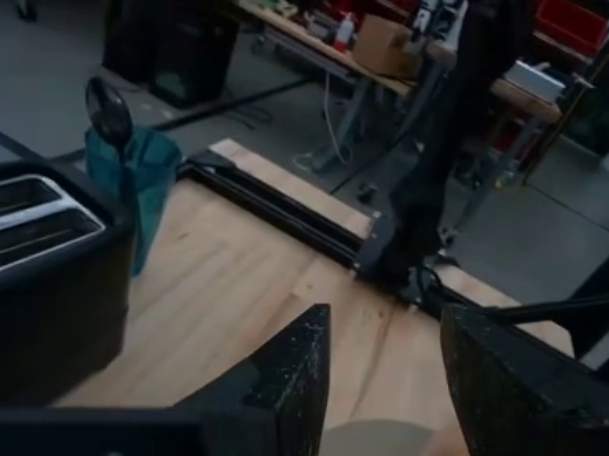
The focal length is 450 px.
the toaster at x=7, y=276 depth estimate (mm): 272
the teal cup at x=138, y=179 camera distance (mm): 473
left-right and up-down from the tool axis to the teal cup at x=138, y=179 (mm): left: 240, then down: 33
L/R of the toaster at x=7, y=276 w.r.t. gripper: left
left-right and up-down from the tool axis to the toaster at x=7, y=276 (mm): left: 224, then down: 52
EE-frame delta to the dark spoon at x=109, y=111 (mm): left: 252, then up: 36, then forward: 360
